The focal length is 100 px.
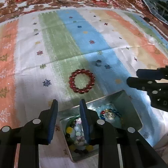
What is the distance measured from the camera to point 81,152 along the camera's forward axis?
0.183 meters

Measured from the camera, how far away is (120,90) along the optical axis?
0.198 meters

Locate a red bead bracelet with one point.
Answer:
(82, 81)

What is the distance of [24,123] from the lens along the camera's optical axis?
7.47 inches

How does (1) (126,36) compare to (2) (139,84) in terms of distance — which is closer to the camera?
(2) (139,84)

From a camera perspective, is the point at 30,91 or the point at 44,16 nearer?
the point at 30,91

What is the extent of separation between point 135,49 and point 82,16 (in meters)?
0.328

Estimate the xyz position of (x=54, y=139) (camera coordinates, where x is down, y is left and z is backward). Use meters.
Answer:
(0.121, 0.059, -0.189)

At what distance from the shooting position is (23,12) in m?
0.447

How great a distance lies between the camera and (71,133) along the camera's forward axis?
19.8 centimetres

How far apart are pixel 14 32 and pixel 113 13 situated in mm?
626

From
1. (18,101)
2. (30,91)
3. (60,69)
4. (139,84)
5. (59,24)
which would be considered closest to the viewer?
(139,84)

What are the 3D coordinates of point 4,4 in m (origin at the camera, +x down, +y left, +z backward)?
(-0.676, 0.645, -0.468)

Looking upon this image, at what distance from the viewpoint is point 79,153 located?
18.0 cm

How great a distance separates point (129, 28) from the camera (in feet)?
1.581

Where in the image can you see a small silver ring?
(99, 63)

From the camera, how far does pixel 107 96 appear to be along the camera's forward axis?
196mm

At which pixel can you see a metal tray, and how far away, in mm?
[128, 101], 194 mm

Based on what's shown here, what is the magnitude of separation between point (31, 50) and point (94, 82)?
0.771 ft

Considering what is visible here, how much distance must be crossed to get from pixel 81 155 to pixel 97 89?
0.550ft
